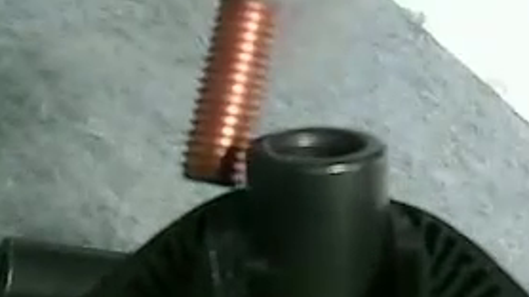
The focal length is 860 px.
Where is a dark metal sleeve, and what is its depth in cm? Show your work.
Position in the image: (316, 223)
Endpoints: (252, 276), (383, 276)
Span in the image = 383 - 252 = 131 px
Physical span: about 1.7 cm
Depth = focal length * physical span / span in the image = 860 * 1.7 / 131 = 11.2 cm
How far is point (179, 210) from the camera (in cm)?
25.6
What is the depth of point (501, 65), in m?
0.465
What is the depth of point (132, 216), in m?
0.244
